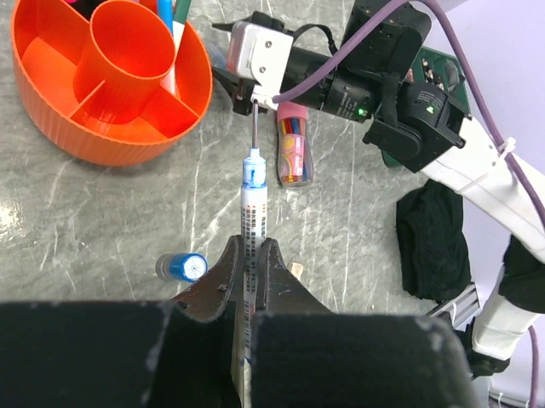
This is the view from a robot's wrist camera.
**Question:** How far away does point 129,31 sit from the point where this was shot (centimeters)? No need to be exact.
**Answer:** It's about 27cm away.

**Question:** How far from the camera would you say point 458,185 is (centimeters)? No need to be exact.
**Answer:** About 35cm.

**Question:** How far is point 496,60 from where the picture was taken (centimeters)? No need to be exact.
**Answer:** About 78cm.

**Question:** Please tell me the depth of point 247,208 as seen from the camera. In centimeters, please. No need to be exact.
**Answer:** I'd estimate 14cm.

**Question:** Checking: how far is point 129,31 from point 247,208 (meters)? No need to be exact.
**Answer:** Straight line: 0.22m.

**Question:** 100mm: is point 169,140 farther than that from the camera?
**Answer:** yes

